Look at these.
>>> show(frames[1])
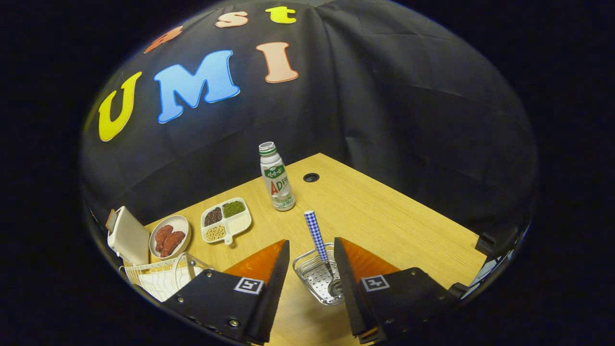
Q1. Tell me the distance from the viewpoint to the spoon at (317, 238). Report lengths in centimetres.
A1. Approximately 17.3 centimetres

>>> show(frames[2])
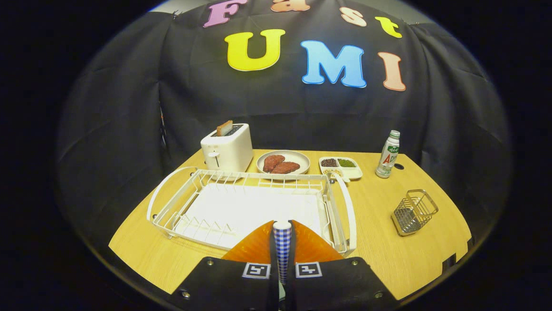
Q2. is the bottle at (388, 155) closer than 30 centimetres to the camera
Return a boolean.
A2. False

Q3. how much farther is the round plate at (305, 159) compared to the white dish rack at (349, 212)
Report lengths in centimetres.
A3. Approximately 39.8 centimetres

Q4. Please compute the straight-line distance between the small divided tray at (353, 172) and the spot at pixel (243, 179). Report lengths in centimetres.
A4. Approximately 39.1 centimetres

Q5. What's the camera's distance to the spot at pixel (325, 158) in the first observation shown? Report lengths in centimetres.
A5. Approximately 62.9 centimetres

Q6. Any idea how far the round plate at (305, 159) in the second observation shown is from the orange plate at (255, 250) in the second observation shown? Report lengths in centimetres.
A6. Approximately 53.8 centimetres

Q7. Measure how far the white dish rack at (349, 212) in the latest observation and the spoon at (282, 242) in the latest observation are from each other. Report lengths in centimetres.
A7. Approximately 15.9 centimetres

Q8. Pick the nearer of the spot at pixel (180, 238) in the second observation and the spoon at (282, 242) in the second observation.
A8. The spoon at (282, 242) in the second observation

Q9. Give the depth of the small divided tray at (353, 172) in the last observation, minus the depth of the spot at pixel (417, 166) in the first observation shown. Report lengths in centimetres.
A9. -12.2 centimetres

